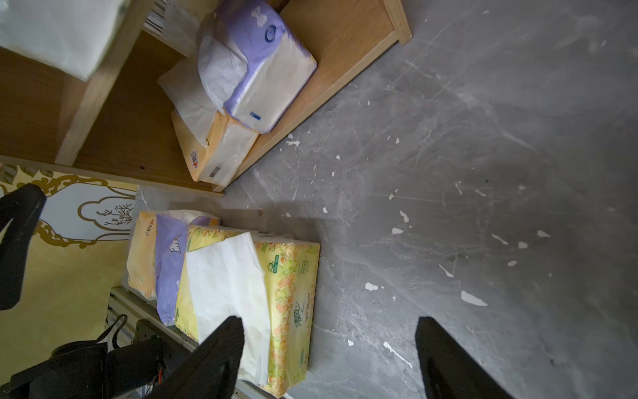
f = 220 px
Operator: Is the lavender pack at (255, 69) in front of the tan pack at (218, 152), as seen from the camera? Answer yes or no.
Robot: Yes
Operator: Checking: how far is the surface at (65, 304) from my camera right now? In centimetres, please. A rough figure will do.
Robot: 50
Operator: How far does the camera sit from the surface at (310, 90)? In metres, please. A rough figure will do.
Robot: 0.25
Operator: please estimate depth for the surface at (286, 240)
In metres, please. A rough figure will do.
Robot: 0.22
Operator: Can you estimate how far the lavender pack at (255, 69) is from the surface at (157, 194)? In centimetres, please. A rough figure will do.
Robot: 42
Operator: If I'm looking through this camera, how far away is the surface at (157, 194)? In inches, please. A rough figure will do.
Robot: 19
